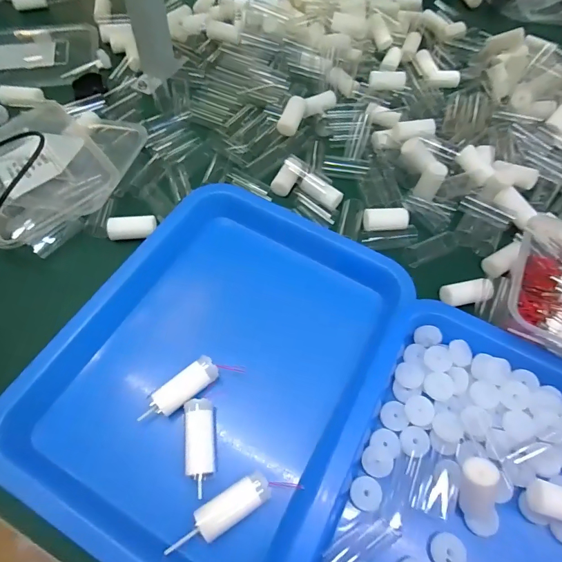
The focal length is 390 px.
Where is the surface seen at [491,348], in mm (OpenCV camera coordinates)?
(166, 53, 308)

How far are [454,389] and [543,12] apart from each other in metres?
0.660

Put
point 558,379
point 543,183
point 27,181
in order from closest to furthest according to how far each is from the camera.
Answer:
point 558,379 < point 27,181 < point 543,183

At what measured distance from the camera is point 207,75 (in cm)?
47.5

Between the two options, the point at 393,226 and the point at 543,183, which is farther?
the point at 543,183

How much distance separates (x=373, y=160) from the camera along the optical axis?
0.429m

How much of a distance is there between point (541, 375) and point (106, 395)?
0.338m

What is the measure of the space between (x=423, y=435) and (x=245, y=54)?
1.553 feet

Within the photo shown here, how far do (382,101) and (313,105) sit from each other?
0.267 ft

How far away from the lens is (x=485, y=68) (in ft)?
1.671

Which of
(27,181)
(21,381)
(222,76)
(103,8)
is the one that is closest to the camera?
(21,381)

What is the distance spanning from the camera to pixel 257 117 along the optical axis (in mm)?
446

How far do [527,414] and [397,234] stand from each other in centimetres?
18.2

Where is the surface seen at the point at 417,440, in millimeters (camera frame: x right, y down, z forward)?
(99, 116, 285)

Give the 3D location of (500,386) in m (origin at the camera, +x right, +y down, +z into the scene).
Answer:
(0.169, 0.081, 0.300)

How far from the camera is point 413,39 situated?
54.3 cm

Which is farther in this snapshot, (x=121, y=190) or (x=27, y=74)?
(x=27, y=74)

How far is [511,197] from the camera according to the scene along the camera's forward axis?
0.375m

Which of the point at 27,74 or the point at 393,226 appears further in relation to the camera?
the point at 27,74

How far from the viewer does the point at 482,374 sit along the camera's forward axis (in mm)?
305

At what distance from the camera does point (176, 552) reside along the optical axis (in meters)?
0.243

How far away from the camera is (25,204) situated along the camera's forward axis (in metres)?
0.349

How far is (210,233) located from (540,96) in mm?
420
